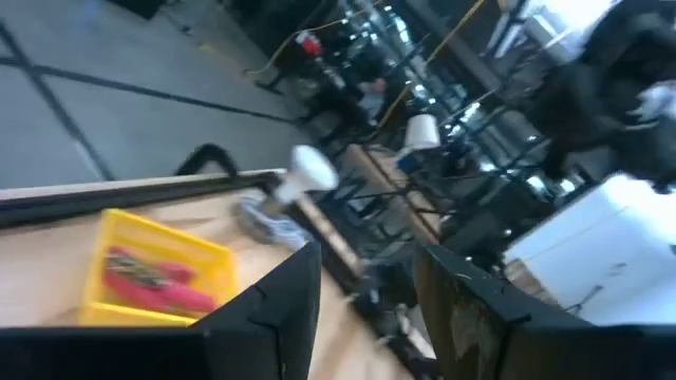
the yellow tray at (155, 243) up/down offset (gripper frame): 13.1 cm down.
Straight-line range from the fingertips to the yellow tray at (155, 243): 35.7 cm.
